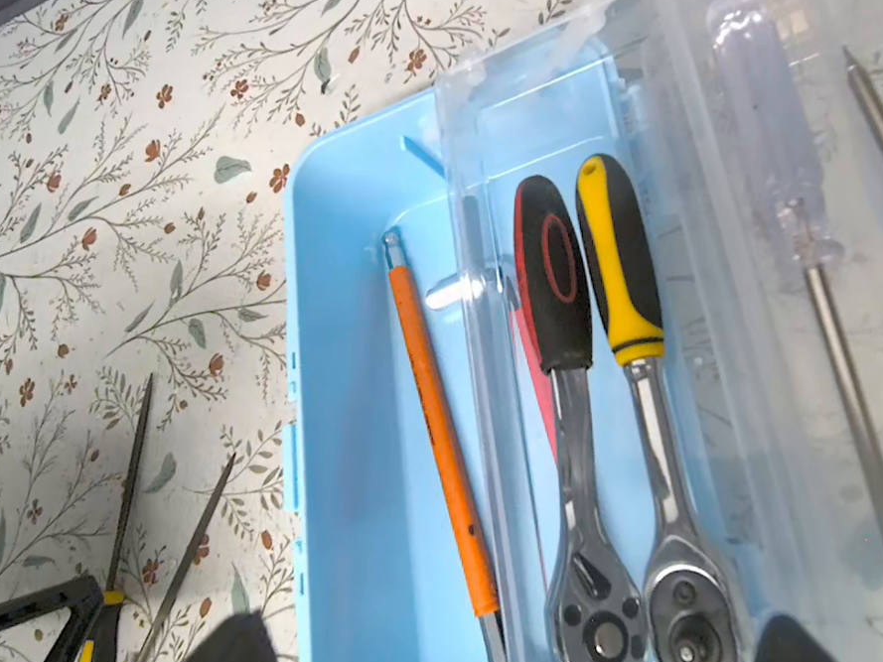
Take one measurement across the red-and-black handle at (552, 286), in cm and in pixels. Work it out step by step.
Real size ≈ 6.5 cm
Edges: (535, 175), (566, 369)
Apparent size = √((566 - 535)² + (369 - 175)²) = 196 px
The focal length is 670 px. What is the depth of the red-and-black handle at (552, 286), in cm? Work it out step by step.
Depth = focal length × real size / apparent size = 670 × 6.5 / 196 = 22.2 cm
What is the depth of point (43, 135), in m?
0.529
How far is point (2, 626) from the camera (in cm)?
26.5
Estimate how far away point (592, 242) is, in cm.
21.2
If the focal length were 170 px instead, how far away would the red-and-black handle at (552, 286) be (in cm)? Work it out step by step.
Depth = focal length × real size / apparent size = 170 × 6.5 / 196 = 5.6 cm
